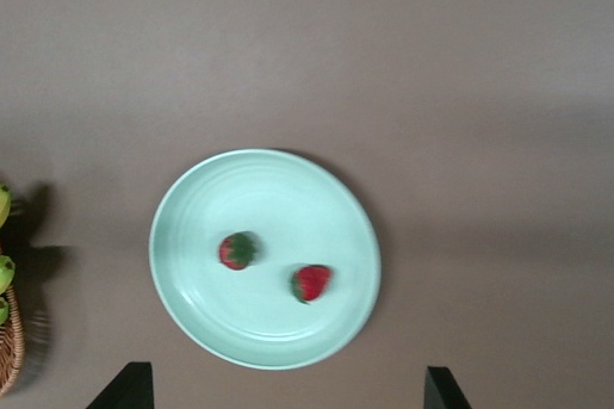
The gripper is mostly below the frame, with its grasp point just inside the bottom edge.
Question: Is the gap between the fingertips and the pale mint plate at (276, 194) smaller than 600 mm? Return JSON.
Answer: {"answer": true}

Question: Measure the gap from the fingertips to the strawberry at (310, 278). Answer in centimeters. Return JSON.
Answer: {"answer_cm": 22.7}

